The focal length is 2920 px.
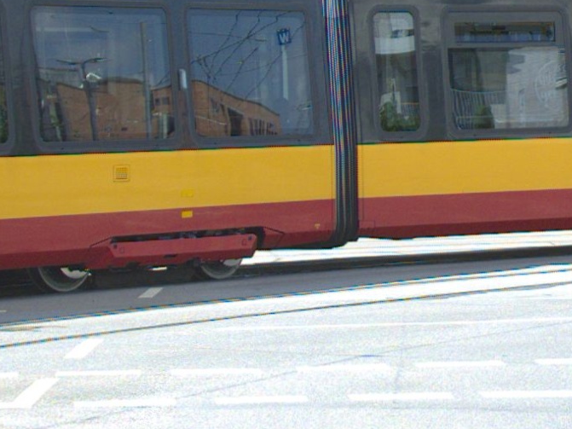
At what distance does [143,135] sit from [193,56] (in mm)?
3943

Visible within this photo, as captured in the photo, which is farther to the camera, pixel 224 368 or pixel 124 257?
pixel 124 257

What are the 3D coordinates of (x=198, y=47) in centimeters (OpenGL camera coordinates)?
(-89, 167, -2941)

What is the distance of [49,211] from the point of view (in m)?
24.6

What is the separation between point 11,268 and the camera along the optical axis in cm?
2436

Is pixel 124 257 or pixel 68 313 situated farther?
pixel 124 257

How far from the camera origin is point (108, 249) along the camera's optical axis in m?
25.2

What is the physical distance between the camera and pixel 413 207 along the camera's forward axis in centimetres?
2841

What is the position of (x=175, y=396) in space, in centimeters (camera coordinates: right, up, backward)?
(-58, -95, -1554)

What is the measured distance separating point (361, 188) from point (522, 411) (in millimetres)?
13308

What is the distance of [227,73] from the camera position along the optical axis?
26.3 meters

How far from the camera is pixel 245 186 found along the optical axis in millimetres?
26526

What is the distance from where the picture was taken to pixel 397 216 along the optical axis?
28344 millimetres

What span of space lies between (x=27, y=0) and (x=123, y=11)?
122cm

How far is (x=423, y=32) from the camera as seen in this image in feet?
93.2

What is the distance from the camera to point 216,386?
52.8 feet

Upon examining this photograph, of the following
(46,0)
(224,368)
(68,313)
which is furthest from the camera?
(46,0)

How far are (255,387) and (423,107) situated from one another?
12.5 meters

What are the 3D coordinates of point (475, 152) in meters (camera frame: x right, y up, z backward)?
(1.86, 0.61, -28.68)

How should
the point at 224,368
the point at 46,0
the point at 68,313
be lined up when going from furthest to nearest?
the point at 46,0 → the point at 68,313 → the point at 224,368

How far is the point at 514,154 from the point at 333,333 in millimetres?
9669

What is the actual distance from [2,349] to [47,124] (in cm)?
602
